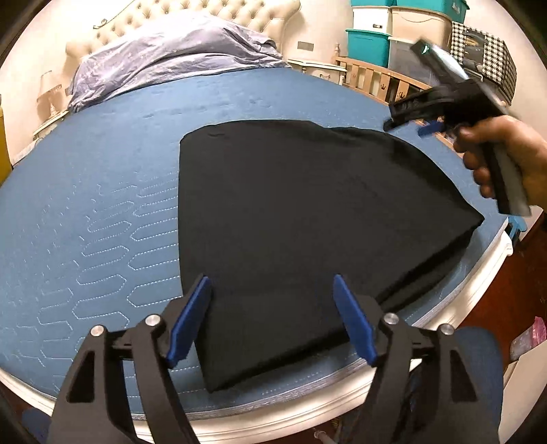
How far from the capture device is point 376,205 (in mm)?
172

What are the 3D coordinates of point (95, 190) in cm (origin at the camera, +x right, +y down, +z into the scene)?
(-22.9, -4.4, 19.8)

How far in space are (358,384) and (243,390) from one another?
0.065 meters

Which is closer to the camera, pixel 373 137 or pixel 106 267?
pixel 106 267

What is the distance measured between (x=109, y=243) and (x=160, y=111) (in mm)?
414

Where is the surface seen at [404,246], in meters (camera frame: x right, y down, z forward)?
(0.103, 0.018, 0.141)

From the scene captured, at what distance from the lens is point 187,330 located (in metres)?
0.072

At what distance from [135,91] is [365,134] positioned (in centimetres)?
125.0

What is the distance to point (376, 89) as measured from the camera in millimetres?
1388

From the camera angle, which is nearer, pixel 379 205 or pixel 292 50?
pixel 379 205

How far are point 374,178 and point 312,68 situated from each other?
1809 mm

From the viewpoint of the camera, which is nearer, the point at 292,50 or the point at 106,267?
the point at 106,267

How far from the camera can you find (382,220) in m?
0.161

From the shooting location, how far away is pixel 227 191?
0.573 ft

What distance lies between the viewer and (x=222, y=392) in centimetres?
8.4

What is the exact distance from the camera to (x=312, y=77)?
86.7 cm

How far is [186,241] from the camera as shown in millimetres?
141
